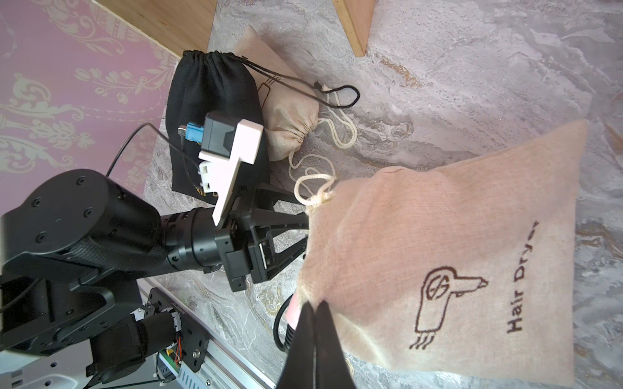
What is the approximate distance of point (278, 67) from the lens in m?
0.34

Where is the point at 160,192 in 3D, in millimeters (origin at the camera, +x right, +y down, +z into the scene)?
(-371, 4, 535)

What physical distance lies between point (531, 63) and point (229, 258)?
1.210ft

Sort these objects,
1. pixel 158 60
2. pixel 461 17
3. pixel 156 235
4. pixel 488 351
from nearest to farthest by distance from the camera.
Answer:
pixel 488 351 → pixel 156 235 → pixel 461 17 → pixel 158 60

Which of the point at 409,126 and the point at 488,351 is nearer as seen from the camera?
the point at 488,351

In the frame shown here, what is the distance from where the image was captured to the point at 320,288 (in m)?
0.09

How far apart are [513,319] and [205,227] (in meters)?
0.27

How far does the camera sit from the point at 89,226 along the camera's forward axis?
143 millimetres

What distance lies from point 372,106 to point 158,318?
526 mm

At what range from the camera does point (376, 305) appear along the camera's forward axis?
0.11 meters

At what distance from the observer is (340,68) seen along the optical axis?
0.35m

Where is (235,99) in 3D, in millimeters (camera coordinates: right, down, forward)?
(-96, -108, 276)

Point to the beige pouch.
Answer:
[455, 236]

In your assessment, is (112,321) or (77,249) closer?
(77,249)

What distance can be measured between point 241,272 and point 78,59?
1.998 ft

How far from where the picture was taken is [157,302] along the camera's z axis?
47.7 centimetres

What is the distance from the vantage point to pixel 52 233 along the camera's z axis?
14.1 centimetres

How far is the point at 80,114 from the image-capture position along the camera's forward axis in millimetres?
488
